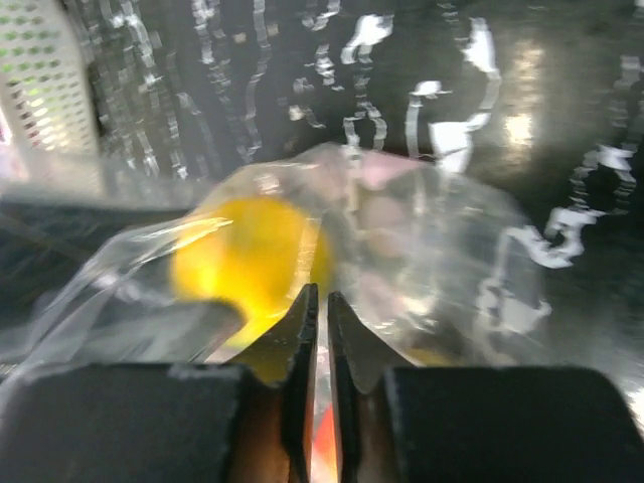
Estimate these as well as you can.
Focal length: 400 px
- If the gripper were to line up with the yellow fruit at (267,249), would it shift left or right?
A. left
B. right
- A
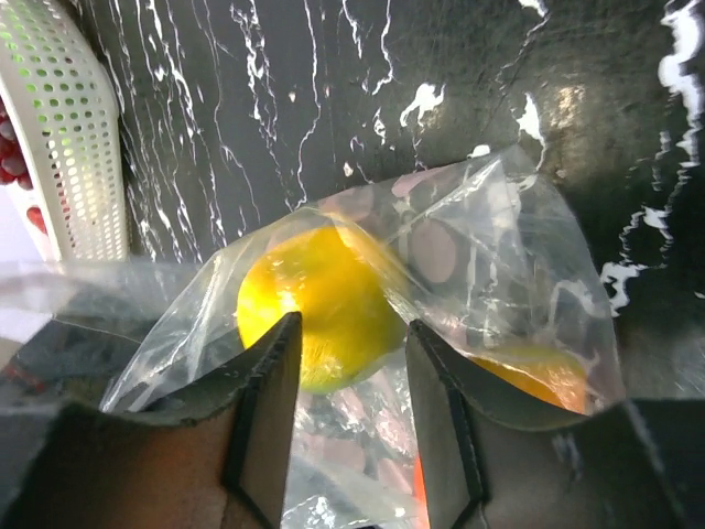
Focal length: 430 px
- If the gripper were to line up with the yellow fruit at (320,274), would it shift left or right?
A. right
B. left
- B
